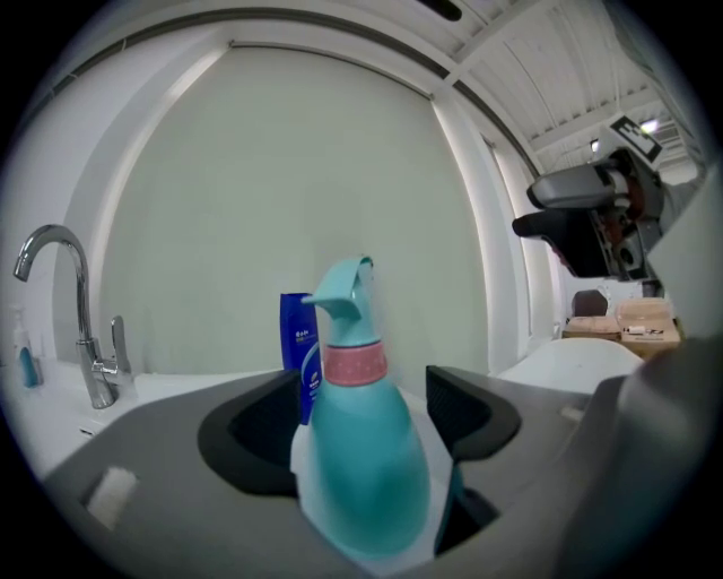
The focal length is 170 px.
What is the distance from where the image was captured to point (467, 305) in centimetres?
67.5

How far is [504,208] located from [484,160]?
312 mm

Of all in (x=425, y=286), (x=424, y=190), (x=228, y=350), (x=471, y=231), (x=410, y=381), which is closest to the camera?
(x=228, y=350)

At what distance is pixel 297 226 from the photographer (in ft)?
1.366

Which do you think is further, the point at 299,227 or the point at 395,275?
the point at 395,275

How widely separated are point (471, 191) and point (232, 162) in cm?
109.8

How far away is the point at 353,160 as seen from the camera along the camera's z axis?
0.514 metres

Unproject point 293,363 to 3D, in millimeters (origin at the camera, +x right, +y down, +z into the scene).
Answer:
(-83, 90, 183)

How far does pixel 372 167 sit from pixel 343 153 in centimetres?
11.3

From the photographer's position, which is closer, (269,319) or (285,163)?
(269,319)

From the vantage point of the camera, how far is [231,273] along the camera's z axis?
338 millimetres

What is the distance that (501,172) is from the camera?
1305 mm

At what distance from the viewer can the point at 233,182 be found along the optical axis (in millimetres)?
350

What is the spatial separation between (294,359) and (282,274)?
261 mm

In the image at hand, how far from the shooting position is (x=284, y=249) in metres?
0.397

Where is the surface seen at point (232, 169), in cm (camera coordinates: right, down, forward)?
(-36.7, -33.2, 34.8)

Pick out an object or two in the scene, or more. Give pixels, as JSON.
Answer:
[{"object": "bottle", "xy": [362, 452]}]

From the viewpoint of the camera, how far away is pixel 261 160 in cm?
38.5
